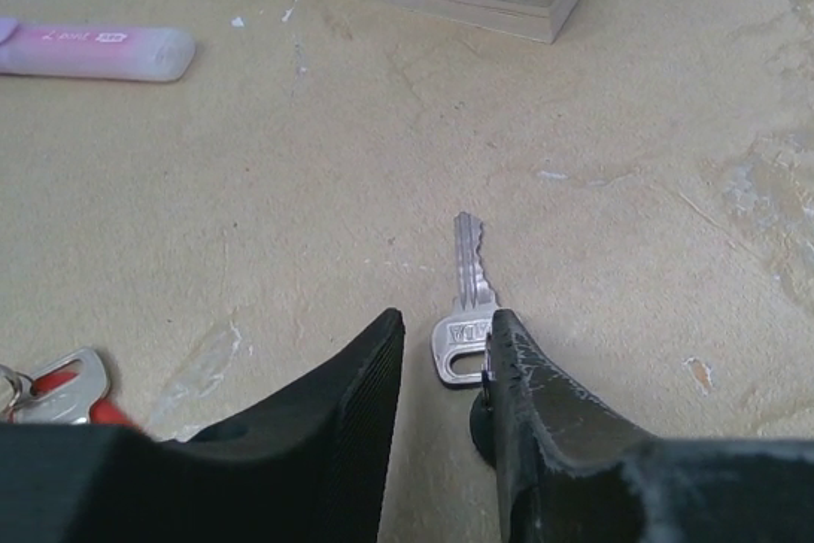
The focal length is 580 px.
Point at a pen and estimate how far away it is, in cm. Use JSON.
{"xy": [30, 49], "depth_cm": 23.2}
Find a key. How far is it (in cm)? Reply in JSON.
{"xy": [461, 333], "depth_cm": 15.8}
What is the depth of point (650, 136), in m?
0.187
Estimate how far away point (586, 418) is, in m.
0.080
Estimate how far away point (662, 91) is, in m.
0.196
